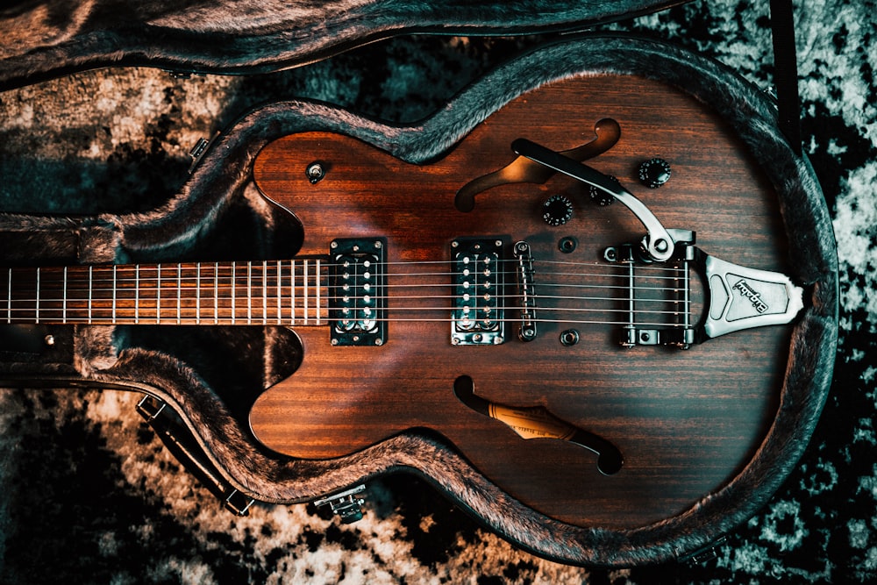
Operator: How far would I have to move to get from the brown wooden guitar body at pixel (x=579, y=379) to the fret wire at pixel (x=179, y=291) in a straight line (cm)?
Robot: 35.6 centimeters
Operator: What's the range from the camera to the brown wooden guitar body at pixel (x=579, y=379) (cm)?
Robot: 55.9 centimeters
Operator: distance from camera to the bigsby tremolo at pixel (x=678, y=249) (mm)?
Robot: 540 millimeters
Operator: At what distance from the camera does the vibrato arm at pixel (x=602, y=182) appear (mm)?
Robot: 523 millimeters
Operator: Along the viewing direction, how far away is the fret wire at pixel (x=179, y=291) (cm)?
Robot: 57.1 centimeters
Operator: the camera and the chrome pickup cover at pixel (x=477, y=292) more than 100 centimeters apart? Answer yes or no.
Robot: No
